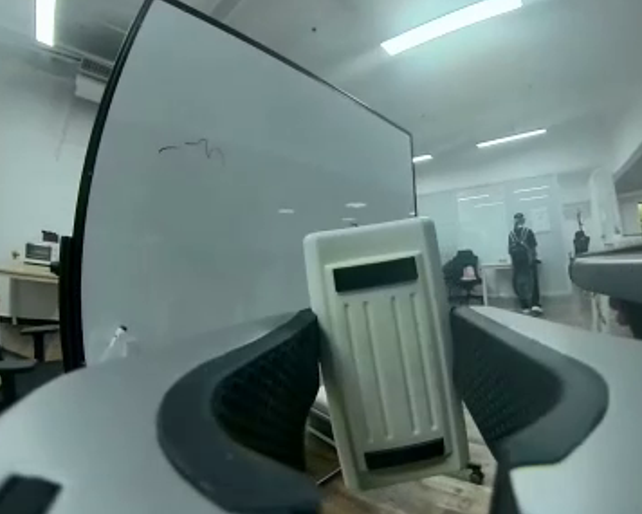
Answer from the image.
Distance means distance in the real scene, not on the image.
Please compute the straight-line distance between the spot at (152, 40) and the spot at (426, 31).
215.6cm
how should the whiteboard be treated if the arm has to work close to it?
Use light contact and keep hard edges off the surface so it doesn't get scratched or pushed over.
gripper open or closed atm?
It's partly closed, with the fingers pressed in on both sides of an object.
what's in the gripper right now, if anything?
It's holding a pale, ridged rectangular block with two dark strips, which looks like a whiteboard eraser.
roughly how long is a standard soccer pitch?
About 105 metres
